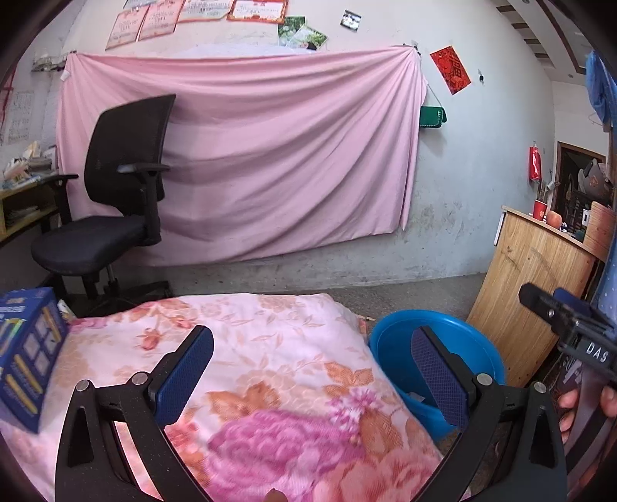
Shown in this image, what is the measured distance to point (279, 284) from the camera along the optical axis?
4.278 feet

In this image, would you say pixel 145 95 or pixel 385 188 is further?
pixel 385 188

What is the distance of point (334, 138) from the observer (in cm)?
102.2

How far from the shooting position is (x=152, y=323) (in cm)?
28.2

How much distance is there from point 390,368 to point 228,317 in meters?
0.383

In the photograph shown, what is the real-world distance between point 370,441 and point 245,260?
1.105m

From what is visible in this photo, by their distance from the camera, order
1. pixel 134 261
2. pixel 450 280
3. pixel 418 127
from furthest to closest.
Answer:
pixel 450 280, pixel 418 127, pixel 134 261

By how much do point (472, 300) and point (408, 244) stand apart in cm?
69.9

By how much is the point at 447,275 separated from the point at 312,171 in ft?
4.725

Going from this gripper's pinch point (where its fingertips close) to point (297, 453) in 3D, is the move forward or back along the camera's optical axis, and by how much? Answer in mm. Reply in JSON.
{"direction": "forward", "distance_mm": 20}

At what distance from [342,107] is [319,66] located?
0.239m

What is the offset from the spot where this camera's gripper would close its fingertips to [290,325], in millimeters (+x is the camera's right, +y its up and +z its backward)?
(-28, -62, -212)

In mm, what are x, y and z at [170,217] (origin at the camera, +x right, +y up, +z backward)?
(-608, 186, -899)

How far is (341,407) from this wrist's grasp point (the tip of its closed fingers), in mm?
139

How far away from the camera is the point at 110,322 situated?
0.264 m

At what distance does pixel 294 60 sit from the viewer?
793 millimetres

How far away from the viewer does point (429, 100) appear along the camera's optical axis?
103.5 centimetres

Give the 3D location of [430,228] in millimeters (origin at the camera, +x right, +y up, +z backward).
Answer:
(829, 215, -1470)

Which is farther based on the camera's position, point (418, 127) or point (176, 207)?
point (418, 127)

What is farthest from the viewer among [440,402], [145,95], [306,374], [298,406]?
[145,95]

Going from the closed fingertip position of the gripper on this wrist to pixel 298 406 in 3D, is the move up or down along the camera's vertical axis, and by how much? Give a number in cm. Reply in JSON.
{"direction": "down", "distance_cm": 11.0}

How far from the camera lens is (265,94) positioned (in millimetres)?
831

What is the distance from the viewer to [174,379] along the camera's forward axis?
0.068 m

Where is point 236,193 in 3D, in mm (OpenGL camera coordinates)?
(-322, 292, -978)

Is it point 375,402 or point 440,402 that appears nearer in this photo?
point 440,402

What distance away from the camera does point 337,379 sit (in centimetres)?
24.6

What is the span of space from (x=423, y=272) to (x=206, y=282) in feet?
4.794
